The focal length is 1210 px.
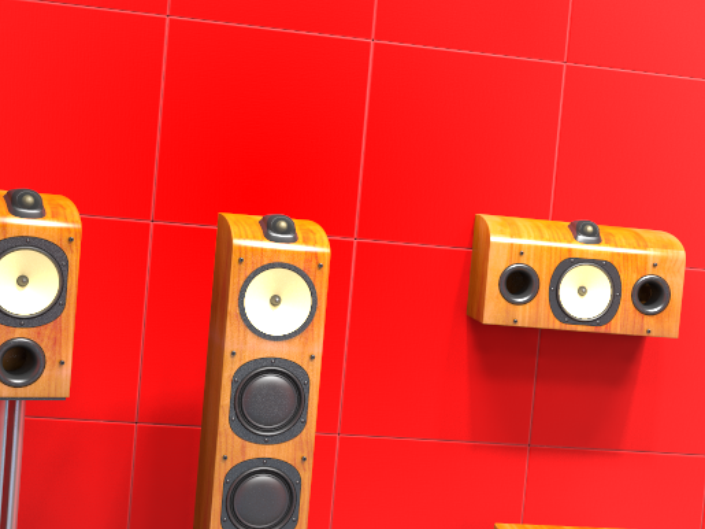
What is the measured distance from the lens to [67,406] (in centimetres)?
305

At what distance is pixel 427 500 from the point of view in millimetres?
3134

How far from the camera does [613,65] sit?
10.2 feet

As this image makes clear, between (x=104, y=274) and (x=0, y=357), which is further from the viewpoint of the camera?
(x=104, y=274)

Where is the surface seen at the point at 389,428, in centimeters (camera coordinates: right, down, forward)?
(10, 42, 312)

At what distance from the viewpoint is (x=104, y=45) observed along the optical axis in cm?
301

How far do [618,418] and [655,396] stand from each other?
4.6 inches

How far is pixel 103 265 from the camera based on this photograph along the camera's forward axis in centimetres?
304

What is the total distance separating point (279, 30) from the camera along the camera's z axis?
3041 mm

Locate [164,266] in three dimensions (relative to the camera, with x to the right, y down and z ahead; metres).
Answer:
(-0.46, 0.01, 3.05)

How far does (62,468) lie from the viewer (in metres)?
3.06

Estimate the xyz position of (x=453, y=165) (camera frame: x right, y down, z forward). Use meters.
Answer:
(0.26, -0.25, 3.09)

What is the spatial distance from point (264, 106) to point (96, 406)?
845 mm

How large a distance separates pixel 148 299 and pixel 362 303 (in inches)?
20.7

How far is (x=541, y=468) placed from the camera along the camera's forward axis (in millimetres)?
3153

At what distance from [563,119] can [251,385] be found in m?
1.14

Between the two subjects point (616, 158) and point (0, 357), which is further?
point (616, 158)

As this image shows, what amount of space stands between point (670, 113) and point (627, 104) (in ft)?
0.39

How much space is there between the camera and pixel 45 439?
3050mm

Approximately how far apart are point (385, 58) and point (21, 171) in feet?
3.03

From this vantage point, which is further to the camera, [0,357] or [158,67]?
[158,67]
